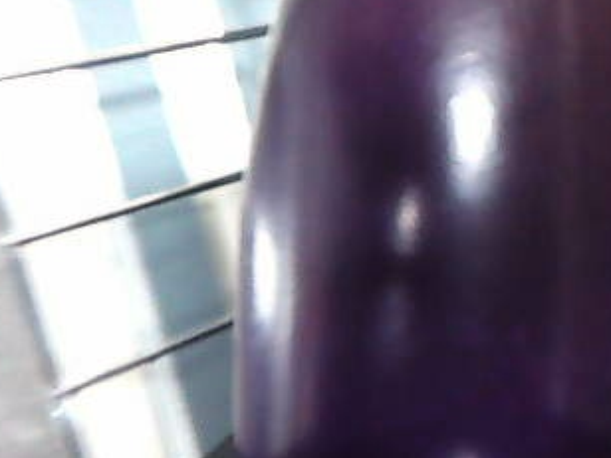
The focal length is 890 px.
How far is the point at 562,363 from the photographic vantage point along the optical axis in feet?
0.265

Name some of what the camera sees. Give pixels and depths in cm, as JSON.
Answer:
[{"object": "eggplant", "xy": [457, 250], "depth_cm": 7.8}]

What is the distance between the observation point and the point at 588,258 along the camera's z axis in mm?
79

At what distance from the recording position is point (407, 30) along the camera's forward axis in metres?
0.076

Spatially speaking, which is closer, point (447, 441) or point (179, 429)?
point (447, 441)

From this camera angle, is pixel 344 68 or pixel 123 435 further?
pixel 123 435

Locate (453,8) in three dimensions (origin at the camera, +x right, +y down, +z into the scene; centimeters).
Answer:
(1.2, -1.9, 7.5)

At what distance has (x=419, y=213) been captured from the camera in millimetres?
78

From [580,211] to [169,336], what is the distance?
164 millimetres

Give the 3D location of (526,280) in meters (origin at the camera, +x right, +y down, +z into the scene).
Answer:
(0.020, 0.005, 0.078)

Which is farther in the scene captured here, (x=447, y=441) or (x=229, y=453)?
(x=229, y=453)

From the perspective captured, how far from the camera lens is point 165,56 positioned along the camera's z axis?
9.10 inches

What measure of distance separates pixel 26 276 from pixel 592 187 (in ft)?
0.526

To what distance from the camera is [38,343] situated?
21.2cm

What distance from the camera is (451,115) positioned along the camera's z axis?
0.075 m

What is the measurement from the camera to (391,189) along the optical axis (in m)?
0.079

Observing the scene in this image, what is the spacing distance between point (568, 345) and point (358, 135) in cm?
2.7
